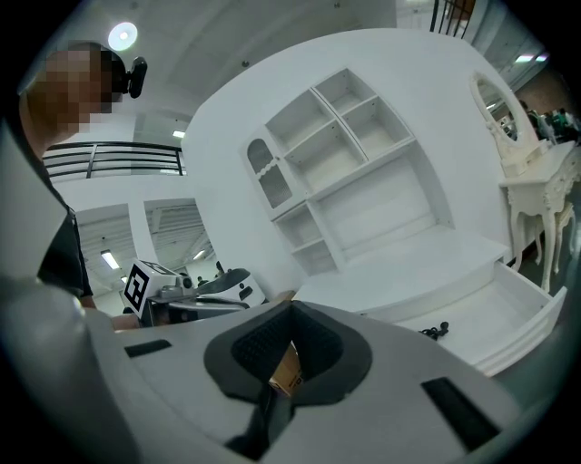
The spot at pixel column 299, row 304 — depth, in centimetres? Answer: about 9.7 cm
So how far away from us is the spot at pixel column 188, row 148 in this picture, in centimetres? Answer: about 177.6 cm
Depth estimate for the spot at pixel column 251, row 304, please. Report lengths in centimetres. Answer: about 107.6 cm
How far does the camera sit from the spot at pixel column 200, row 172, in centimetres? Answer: about 166.3 cm
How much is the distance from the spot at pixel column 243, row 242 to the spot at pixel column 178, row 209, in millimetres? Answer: about 1591 mm
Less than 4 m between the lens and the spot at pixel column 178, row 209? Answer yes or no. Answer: yes
